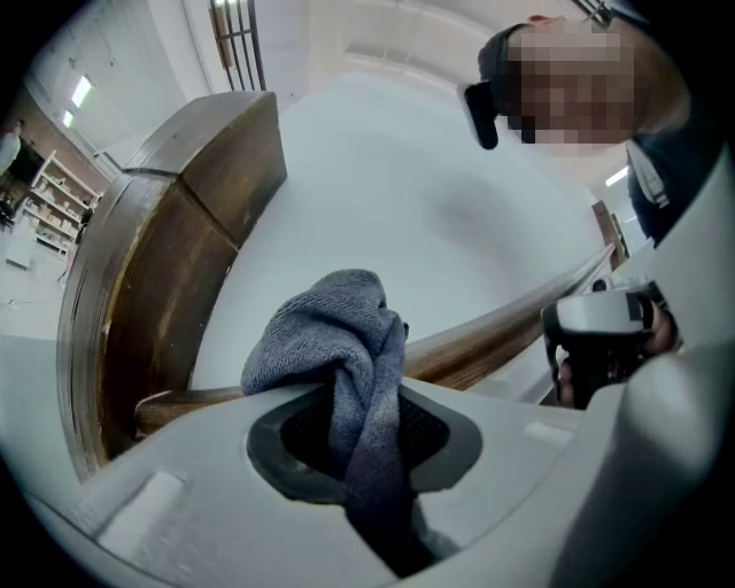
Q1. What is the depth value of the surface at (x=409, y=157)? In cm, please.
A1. 31.5 centimetres.

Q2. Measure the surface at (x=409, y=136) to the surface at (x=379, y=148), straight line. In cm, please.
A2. 11.6 centimetres.

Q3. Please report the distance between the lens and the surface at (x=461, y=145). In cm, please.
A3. 37.1 centimetres.

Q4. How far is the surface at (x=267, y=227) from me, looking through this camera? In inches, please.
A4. 9.5 inches.

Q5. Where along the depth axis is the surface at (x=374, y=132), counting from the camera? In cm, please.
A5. 31.5 centimetres.

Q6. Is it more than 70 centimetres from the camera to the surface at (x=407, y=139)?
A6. No.

